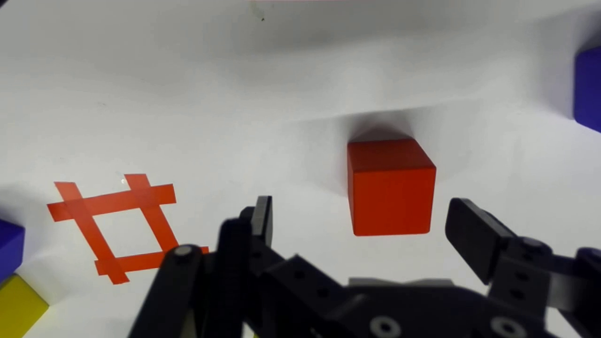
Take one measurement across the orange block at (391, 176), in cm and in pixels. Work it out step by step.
Physical span ≈ 7.0 cm
Edge pixels: (390, 138), (393, 234)
Apparent span = √((393 - 390)² + (234 - 138)²) = 96 px
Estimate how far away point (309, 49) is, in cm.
21.4
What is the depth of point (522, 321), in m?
0.071
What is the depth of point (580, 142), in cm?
23.2
